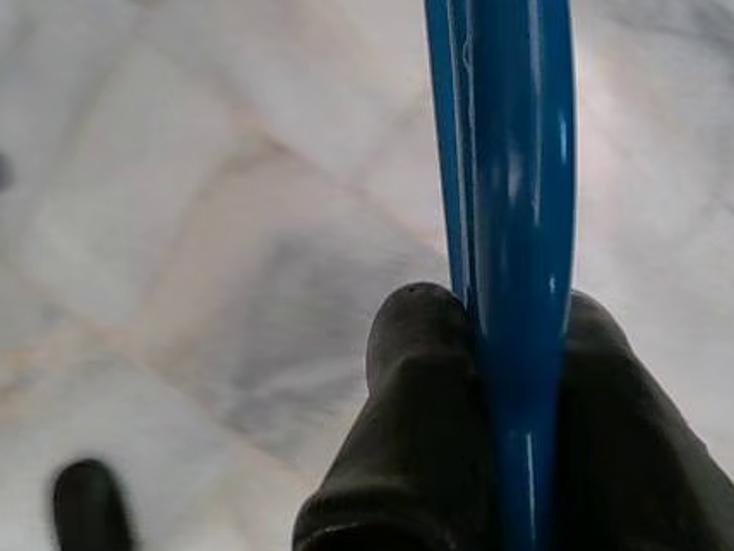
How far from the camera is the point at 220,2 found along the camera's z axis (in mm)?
682

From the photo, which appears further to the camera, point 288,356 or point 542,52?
point 288,356

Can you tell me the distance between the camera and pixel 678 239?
0.653 m

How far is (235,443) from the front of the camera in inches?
25.44

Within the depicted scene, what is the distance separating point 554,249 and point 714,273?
667 mm

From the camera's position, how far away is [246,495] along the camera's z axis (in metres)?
0.642

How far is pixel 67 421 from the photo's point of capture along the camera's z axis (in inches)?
25.71

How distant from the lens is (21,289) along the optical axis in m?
0.668

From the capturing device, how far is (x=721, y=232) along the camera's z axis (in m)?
0.652

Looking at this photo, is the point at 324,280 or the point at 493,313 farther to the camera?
the point at 324,280

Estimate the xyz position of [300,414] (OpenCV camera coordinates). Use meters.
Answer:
(-0.061, 0.129, 0.646)

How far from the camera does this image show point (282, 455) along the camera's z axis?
2.111 feet

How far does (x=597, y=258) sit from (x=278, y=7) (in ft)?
1.307

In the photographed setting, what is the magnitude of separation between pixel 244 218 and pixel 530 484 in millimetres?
619

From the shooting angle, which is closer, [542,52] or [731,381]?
[542,52]

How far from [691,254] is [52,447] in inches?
24.96

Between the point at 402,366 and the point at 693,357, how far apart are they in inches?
25.79

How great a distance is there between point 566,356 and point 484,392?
11 millimetres

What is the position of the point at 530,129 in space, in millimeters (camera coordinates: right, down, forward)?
(15, -13, 62)

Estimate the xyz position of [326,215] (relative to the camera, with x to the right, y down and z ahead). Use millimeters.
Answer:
(-38, -58, 660)

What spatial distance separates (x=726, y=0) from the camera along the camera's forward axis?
0.668 m
